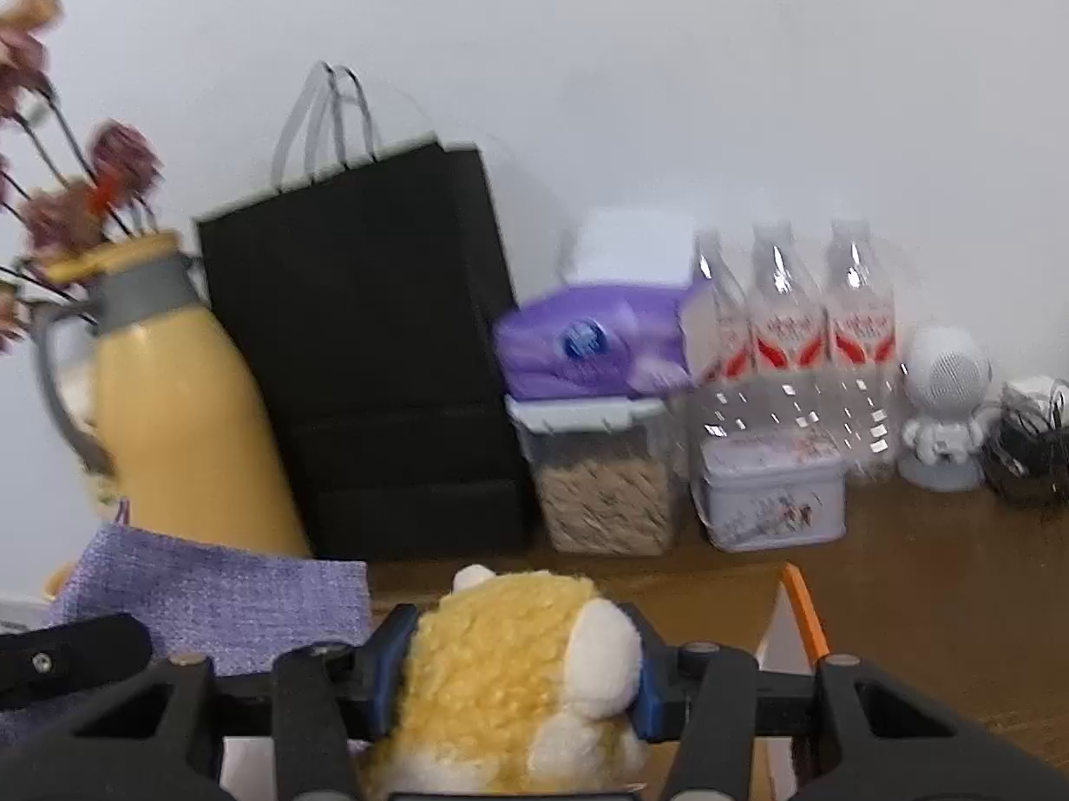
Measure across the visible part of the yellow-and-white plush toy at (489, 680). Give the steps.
Actual size ≈ 3.8 cm
Edge pixels: (404, 685), (638, 672)
Apparent size = √((638 − 404)² + (685 − 672)²) = 234 px
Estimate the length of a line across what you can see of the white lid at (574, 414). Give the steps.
Actual size ≈ 10.5 cm
Edge pixels: (510, 415), (658, 414)
Apparent size = √((658 − 510)² + (415 − 414)²) = 148 px
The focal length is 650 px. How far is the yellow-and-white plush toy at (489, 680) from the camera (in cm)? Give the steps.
Distance from the camera = focal length × actual size / apparent size = 650 × 3.8 / 234 = 10.6 cm
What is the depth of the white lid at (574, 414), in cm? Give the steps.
Distance from the camera = focal length × actual size / apparent size = 650 × 10.5 / 148 = 46.1 cm
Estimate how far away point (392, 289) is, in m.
0.468
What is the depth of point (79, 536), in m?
0.838
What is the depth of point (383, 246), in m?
0.456
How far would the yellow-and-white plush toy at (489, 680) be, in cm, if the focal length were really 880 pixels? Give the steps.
Distance from the camera = focal length × actual size / apparent size = 880 × 3.8 / 234 = 14.3 cm
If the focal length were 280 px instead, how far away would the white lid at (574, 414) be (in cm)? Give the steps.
Distance from the camera = focal length × actual size / apparent size = 280 × 10.5 / 148 = 19.9 cm
